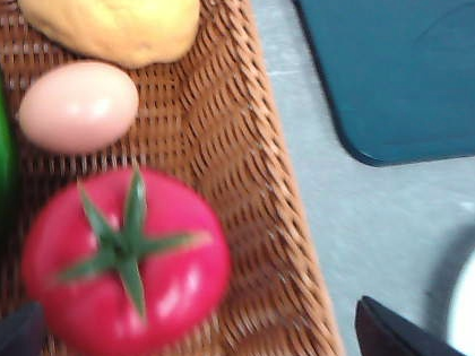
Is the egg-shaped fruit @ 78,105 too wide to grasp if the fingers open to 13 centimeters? no
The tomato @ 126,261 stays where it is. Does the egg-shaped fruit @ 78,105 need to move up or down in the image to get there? down
